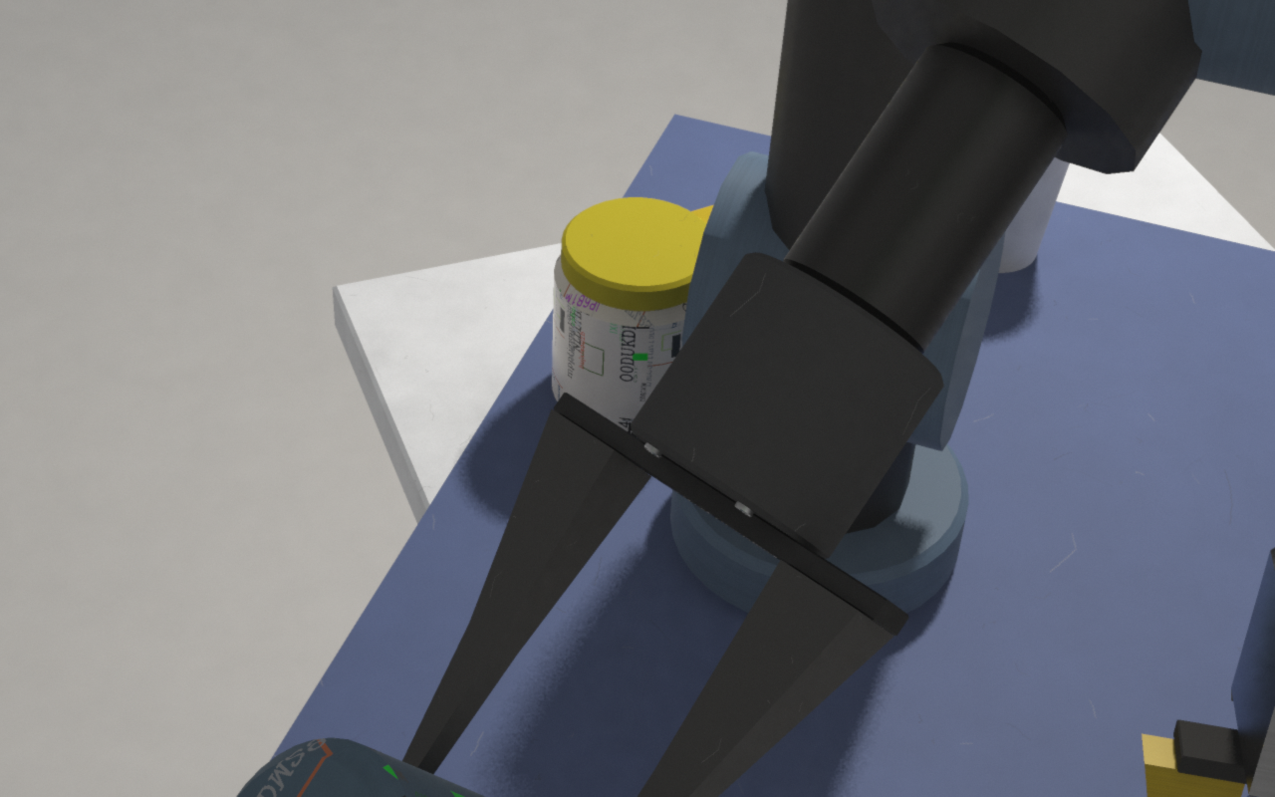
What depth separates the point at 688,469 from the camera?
51.2cm

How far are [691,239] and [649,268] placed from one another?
31 millimetres

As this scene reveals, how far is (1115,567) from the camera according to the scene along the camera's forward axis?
3.141 ft

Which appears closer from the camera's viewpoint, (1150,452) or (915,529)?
(915,529)

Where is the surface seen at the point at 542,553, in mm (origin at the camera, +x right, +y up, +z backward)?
(-25, -40, -537)

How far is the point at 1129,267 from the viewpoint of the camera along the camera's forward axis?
1.133 metres

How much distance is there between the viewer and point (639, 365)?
0.973 metres

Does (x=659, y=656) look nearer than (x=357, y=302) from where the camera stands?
Yes

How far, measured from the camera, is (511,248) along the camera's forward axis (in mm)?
2546

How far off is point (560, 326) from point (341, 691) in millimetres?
211

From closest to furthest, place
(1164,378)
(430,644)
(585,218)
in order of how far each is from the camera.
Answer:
(430,644) < (585,218) < (1164,378)

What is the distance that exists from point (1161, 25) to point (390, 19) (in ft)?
8.313

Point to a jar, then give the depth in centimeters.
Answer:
[622,302], 95.3 centimeters

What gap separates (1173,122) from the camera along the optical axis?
282.4cm

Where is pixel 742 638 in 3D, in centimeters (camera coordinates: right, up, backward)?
(2.5, -5.7, -49.2)

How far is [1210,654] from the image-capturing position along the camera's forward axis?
91.9cm

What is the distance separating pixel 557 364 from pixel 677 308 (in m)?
0.076

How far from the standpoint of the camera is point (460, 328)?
1.070 m
